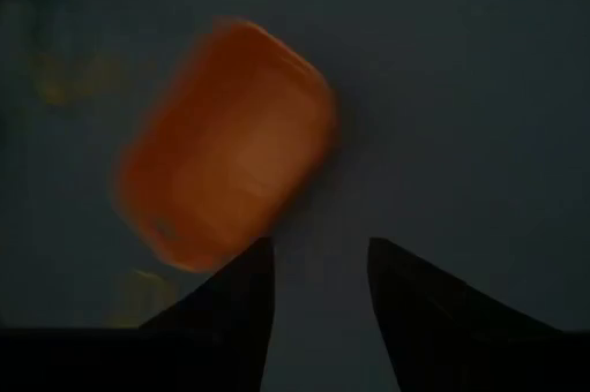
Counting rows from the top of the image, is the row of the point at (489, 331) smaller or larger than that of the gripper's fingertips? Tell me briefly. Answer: The row number is larger for the point at (489, 331).
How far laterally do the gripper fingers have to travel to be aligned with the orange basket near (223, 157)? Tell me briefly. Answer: Maybe 6.6 cm left.
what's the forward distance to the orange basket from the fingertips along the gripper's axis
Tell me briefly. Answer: Roughly 19.9 cm ahead of the tips.
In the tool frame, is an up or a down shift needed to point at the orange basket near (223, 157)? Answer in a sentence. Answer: Move down.
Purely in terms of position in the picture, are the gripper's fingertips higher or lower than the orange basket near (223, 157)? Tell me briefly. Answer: In the picture, the gripper's fingertips appear lower than the orange basket near (223, 157).
